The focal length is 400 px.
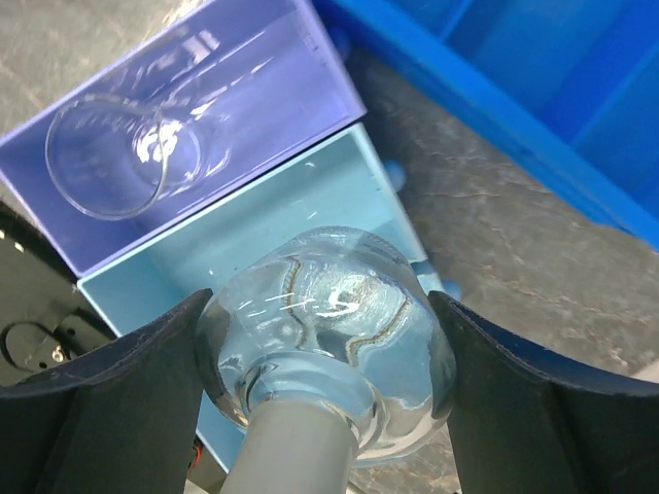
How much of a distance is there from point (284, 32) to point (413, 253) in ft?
0.485

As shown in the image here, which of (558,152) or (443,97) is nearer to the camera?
(558,152)

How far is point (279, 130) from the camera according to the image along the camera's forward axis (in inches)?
9.79

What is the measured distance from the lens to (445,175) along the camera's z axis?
0.261 m

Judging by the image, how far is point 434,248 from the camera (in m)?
0.278

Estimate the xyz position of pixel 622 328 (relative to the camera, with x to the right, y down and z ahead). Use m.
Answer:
(0.219, 0.060, 0.295)

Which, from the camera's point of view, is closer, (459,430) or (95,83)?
(459,430)

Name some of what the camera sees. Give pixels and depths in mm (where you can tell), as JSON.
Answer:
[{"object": "purple bin", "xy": [309, 93], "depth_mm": 242}, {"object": "round clear glass flask", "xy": [330, 309]}, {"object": "clear beaker", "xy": [122, 154]}, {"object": "light blue bin", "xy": [299, 211], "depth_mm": 266}]

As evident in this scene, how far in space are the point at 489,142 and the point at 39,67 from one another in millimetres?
281

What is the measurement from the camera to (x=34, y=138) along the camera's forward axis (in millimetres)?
195

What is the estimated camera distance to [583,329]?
0.972 feet

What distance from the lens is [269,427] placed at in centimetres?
9.1

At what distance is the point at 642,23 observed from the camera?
207 millimetres

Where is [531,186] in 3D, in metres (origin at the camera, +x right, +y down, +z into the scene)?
(0.134, -0.040, 0.262)

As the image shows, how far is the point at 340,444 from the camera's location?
9.2 centimetres

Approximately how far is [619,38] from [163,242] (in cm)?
29.5

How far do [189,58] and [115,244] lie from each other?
4.51 inches

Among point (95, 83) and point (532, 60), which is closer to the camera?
point (95, 83)
